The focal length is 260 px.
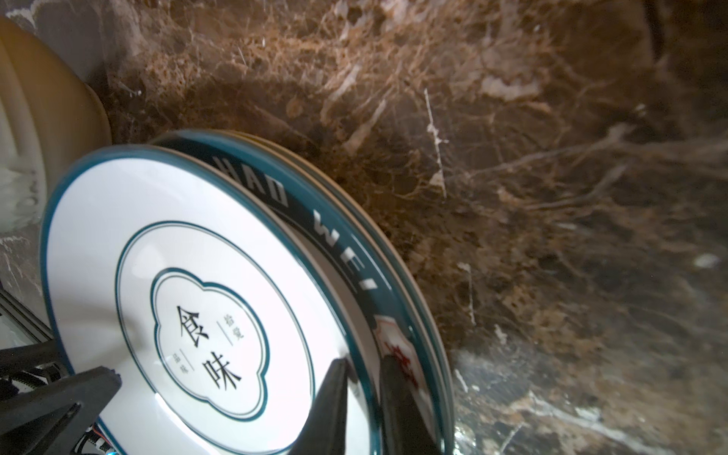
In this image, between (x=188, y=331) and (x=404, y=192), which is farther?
(x=188, y=331)

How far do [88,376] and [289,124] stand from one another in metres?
0.16

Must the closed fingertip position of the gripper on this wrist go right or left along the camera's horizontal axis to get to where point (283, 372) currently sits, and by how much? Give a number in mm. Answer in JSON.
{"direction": "left", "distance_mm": 38}

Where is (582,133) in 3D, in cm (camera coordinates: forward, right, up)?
(7.2, 6.2, 2.5)

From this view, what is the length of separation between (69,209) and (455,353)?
0.597 ft

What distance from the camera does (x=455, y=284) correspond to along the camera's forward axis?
3.85 inches

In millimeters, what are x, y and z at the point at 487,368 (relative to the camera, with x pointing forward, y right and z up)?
(101, 49, -53)

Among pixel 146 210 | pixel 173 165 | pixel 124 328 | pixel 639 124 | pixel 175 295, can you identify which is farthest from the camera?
pixel 124 328

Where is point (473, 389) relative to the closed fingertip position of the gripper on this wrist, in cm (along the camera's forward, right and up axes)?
(1.1, 4.6, -1.3)

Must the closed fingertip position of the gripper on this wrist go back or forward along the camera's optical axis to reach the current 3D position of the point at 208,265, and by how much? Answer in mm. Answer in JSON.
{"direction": "forward", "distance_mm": 24}

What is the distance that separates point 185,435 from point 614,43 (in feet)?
0.85

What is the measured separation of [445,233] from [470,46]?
5.7 centimetres

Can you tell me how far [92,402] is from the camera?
0.14 meters

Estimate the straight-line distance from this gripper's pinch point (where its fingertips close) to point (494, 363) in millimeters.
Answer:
52

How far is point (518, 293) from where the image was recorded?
8.9 centimetres

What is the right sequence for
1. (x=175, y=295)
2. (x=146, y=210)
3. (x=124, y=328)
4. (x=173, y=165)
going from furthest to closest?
(x=124, y=328) → (x=175, y=295) → (x=146, y=210) → (x=173, y=165)

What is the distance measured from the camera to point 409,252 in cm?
10.2

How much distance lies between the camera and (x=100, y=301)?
0.15 metres

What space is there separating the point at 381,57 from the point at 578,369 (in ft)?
0.40

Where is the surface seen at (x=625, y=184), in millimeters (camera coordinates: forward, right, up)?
(71, 73, 11)

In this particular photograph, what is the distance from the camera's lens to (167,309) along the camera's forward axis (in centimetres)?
14.2

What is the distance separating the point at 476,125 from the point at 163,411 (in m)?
0.23

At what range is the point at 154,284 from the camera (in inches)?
5.40

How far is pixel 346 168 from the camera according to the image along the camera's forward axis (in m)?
0.10

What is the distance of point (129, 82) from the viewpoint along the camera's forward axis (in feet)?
0.49

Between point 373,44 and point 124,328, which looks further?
point 124,328

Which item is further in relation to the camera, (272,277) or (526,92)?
(272,277)
